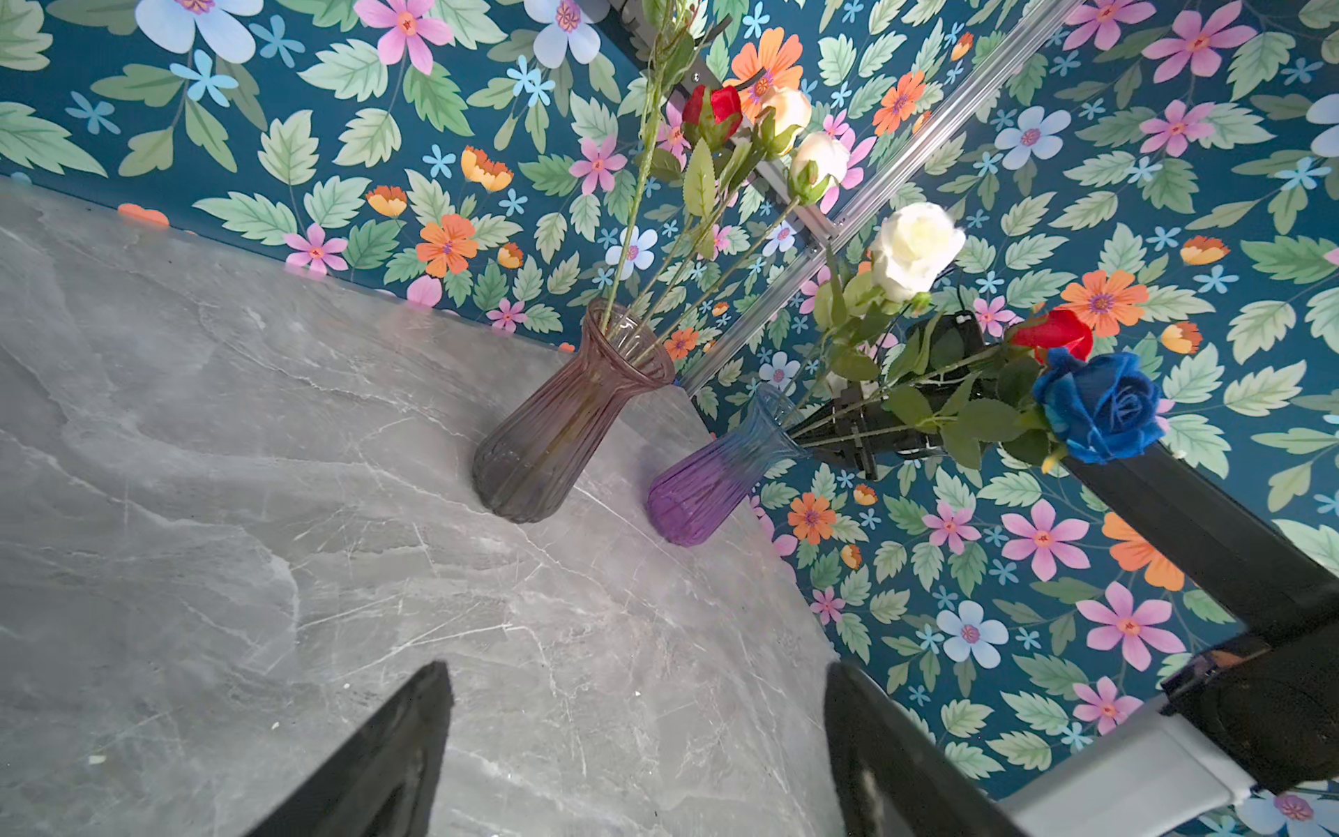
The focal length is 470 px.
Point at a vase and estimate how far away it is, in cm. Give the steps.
Position in the image: (532, 457)
Edges: (490, 509), (645, 326)
Size in the image = sqrt((645 - 490)**2 + (509 - 326)**2) = 240 px
Physical size ~ 23.0 cm
Distance from the camera = focal length * physical size / size in the image = 470 * 23.0 / 240 = 45.0 cm
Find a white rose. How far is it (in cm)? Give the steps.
Position in the image: (820, 149)
Edges: (799, 145), (846, 172)
Size in the image = sqrt((846 - 799)**2 + (172 - 145)**2) = 54 px
Physical size ~ 5.2 cm
Distance from the camera = focal length * physical size / size in the image = 470 * 5.2 / 54 = 45.3 cm
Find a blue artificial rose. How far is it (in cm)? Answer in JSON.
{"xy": [1095, 431], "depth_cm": 36.6}
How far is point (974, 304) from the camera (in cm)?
76.1
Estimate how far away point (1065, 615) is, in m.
0.648
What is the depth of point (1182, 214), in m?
0.611
